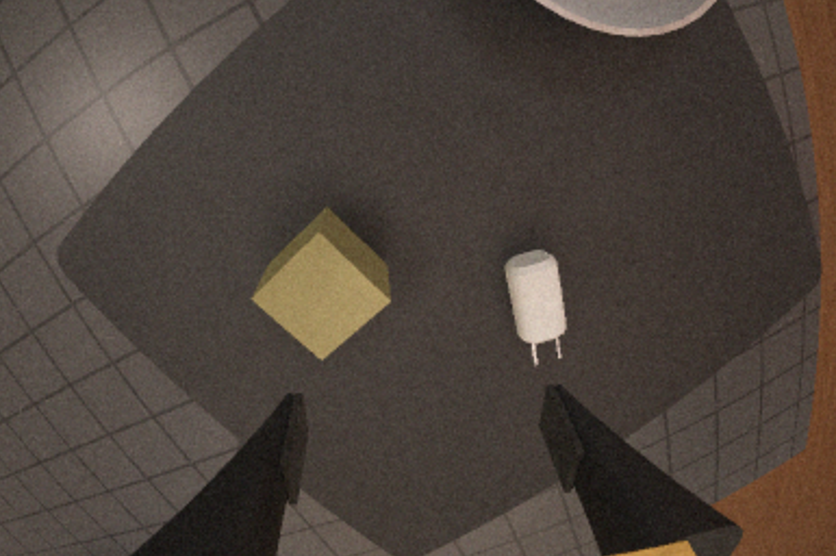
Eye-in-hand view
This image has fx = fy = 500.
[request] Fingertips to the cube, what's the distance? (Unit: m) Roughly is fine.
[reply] approximately 0.09 meters
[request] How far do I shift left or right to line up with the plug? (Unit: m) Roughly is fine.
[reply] right 0.06 meters
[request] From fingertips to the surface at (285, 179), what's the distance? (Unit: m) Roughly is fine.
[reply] approximately 0.14 meters
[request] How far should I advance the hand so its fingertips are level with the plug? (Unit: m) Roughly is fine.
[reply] approximately 0.10 meters
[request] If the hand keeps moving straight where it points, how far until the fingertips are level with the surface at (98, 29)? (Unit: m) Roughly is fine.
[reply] approximately 0.12 meters
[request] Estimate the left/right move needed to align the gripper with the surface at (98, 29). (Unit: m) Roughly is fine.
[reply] left 0.14 meters
